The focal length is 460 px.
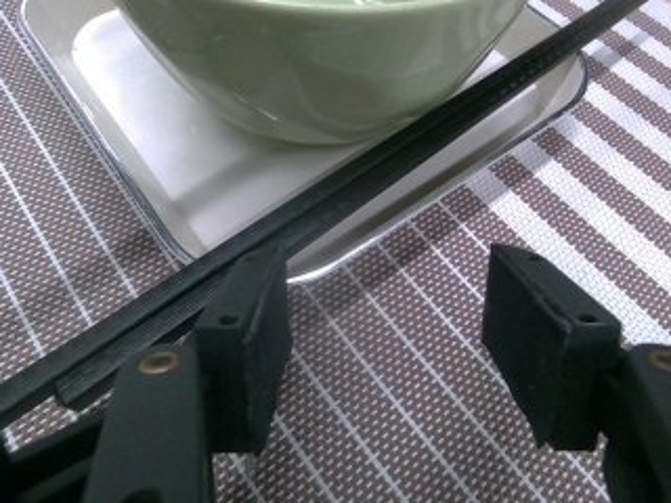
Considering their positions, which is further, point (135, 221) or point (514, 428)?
point (135, 221)

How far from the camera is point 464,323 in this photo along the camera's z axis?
4.91 inches

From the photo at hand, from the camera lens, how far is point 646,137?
0.533ft

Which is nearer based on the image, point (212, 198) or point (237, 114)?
point (237, 114)

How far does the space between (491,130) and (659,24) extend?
111 millimetres

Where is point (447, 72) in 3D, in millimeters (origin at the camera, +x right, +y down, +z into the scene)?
(26, -42, 106)

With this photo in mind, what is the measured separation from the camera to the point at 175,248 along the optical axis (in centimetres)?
12.8

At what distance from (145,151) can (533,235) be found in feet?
0.409

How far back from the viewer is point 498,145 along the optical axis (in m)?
0.155

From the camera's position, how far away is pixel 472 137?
156 millimetres

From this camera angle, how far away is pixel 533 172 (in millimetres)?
151

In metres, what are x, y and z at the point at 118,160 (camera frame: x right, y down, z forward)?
(-0.066, -0.028, 0.139)

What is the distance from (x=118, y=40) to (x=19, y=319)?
0.109 m

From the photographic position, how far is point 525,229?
0.140 m

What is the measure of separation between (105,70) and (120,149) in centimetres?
3.7

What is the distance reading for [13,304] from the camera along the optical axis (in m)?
0.121

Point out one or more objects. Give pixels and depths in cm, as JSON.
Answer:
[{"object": "chopsticks", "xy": [319, 210], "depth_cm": 10.0}]

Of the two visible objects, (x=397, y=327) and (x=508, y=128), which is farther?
(x=508, y=128)
